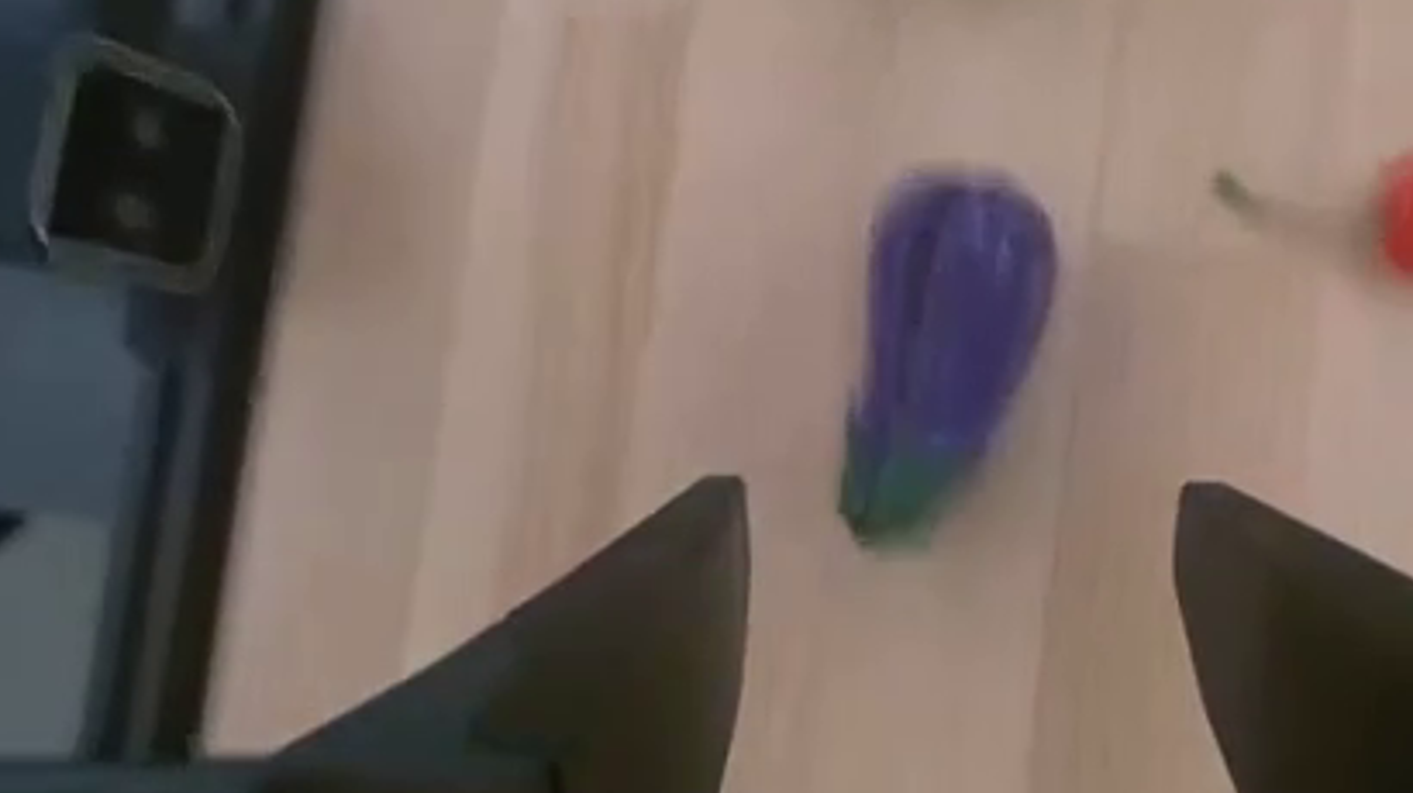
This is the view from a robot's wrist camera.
Query: Would a 4.3 cm gap between the fingers be too small for the purple eggplant? True or false?
Result: False.
Query: Is it left or right that the purple eggplant needs to move in order to be horizontally centred in the image?
Result: left
